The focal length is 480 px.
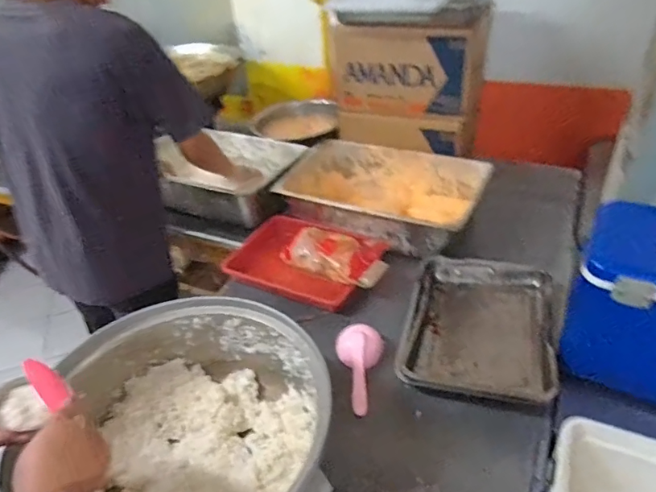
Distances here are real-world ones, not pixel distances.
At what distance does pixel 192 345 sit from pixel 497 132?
1.346m

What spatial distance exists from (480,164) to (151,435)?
1.039 meters

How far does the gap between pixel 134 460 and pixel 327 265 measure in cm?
61.3

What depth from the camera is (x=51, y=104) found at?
1036mm

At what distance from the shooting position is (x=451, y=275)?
3.831ft

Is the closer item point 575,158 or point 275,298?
point 275,298

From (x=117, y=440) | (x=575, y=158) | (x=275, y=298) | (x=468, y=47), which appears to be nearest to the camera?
(x=117, y=440)

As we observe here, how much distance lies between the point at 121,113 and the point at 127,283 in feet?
1.367

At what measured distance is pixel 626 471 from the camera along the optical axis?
71.2 centimetres

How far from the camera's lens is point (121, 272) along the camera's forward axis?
48.18 inches

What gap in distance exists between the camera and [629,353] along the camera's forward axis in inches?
32.30

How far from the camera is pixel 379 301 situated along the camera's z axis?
1.157 metres

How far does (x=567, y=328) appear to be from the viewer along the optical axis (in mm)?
933

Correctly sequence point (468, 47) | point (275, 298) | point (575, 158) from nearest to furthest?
1. point (275, 298)
2. point (468, 47)
3. point (575, 158)

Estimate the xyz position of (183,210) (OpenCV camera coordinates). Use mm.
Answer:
(-416, -99, 1405)

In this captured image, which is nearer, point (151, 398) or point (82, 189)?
point (151, 398)

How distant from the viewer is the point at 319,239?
1.255 meters

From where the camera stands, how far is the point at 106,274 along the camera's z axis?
119.9 centimetres

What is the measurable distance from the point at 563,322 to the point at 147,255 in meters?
1.006

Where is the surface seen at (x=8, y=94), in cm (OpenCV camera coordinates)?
(-64.8, -30.4, 100.9)

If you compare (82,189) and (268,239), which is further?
(268,239)

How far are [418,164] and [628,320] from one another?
748 mm

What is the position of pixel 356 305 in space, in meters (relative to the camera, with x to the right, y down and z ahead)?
(0.072, 0.148, 1.166)
